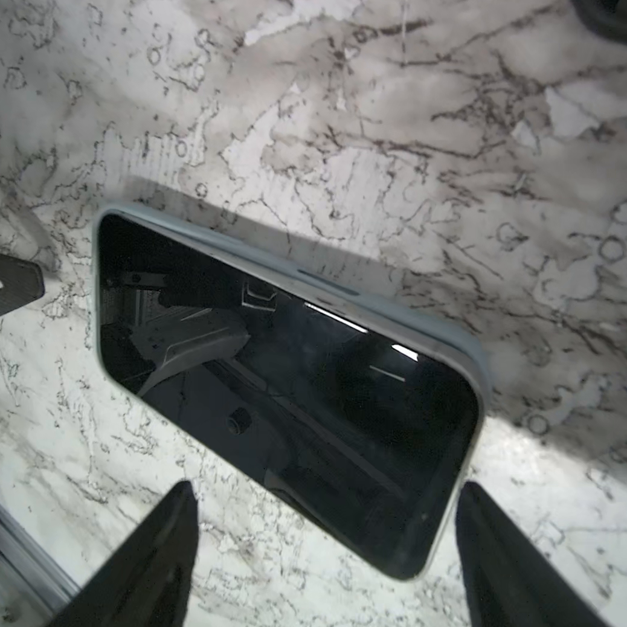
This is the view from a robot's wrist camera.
Q1. Compute the distance from the fingertips to the marble located at (x=359, y=94). (Unit: mm)
A1. The straight-line distance between the gripper tips and the marble located at (x=359, y=94) is 101 mm.

